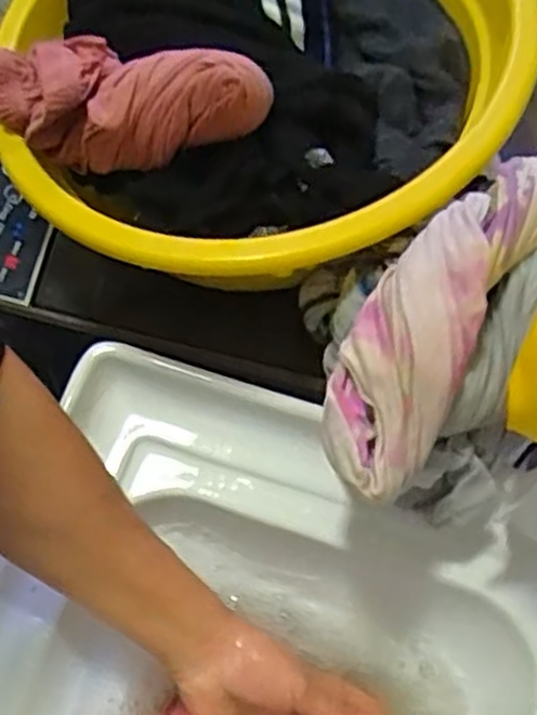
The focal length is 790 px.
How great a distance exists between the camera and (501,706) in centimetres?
54.0

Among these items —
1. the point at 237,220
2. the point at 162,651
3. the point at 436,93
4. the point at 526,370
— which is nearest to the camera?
the point at 526,370

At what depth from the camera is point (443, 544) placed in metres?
0.544

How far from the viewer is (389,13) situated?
0.605 metres

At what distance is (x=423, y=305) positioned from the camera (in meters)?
0.438

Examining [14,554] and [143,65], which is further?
[143,65]

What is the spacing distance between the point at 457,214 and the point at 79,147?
237 millimetres

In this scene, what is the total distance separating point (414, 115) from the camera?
56.4 centimetres

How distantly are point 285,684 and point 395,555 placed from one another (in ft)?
0.412

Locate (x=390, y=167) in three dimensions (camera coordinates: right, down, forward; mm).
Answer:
(78, -122, 537)

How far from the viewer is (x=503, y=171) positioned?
477 mm

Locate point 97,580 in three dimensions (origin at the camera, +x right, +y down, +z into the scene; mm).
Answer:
(-96, 126, 433)

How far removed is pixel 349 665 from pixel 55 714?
0.710 feet

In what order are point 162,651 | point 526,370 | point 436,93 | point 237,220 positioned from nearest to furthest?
point 526,370, point 162,651, point 237,220, point 436,93

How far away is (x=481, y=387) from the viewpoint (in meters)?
0.463

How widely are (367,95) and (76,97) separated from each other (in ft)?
0.619

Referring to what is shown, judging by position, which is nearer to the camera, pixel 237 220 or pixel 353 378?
pixel 353 378

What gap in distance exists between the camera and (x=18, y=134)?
20.81 inches

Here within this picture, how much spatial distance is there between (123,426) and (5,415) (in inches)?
6.63

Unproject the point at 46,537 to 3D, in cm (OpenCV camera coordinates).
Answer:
(-12.1, 9.8, 41.7)

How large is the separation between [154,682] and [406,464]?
0.838ft

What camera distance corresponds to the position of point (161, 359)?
1.868 feet

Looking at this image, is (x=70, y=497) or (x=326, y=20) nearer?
(x=70, y=497)
